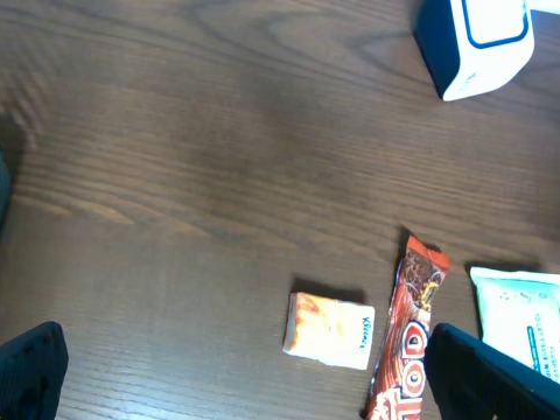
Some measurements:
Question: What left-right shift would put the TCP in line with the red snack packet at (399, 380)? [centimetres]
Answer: right by 13.7 centimetres

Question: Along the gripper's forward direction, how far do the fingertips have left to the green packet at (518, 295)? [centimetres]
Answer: 21.4 centimetres

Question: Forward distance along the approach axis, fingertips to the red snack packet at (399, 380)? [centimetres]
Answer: 16.0 centimetres

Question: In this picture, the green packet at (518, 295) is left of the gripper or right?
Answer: right

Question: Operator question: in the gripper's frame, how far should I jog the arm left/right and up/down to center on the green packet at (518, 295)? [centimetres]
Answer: right by 26.1 centimetres, down by 15.6 centimetres

